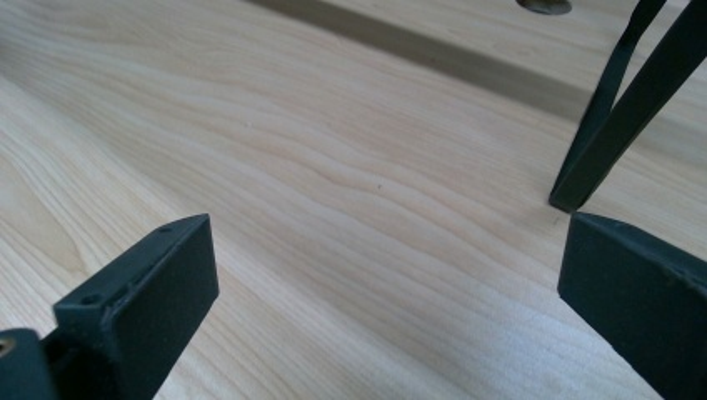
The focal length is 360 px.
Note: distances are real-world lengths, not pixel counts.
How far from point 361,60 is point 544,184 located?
16.6 centimetres

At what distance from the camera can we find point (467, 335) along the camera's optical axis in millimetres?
153

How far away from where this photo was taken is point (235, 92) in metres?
0.26

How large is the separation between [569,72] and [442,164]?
6.32 inches

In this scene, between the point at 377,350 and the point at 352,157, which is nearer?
the point at 377,350

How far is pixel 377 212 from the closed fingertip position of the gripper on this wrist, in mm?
81

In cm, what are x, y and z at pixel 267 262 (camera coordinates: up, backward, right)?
(-3.0, -17.2, -4.0)

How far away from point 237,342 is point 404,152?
0.458 feet

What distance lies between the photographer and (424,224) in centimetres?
18.9

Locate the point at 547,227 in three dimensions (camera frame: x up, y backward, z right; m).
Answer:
(-0.015, -0.191, 0.103)

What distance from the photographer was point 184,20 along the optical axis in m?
0.33

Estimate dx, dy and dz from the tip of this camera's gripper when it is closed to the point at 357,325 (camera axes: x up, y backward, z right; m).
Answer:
(-0.047, -0.042, -0.007)

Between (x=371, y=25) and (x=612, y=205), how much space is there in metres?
0.24

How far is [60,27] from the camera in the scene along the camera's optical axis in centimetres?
30.9

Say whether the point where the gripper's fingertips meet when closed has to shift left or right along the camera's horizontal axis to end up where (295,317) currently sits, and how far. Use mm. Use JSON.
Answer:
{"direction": "left", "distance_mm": 33}

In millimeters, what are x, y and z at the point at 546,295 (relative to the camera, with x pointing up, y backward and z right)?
(-44, -166, 89)

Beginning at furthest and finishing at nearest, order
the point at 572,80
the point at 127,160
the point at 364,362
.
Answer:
the point at 572,80
the point at 127,160
the point at 364,362

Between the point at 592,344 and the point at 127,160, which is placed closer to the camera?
the point at 592,344

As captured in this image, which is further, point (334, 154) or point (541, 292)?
point (334, 154)

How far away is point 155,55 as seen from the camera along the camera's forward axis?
11.33 inches

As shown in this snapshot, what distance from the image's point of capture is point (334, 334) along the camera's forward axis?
15.2 cm

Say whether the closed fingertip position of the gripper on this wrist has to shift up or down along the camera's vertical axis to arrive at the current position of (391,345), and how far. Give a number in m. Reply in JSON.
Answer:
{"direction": "down", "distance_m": 0.054}

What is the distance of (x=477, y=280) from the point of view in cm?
16.9

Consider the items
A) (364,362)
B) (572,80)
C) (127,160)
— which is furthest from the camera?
(572,80)

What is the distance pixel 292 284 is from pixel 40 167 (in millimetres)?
177

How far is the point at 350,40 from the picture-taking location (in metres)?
0.31

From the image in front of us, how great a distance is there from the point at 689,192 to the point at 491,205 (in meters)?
0.12
